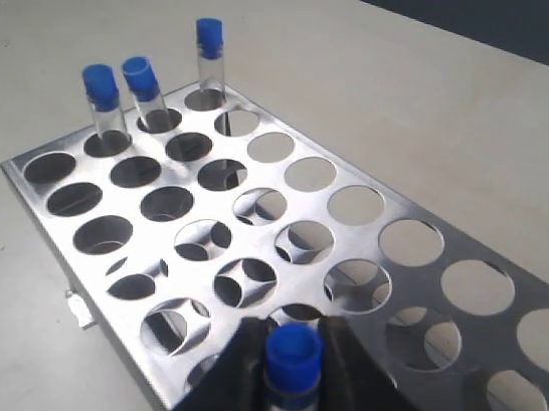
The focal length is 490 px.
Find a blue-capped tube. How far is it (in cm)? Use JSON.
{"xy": [139, 74], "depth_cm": 19.8}
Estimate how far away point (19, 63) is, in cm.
47.1
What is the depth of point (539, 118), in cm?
36.1
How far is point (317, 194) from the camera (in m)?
0.192
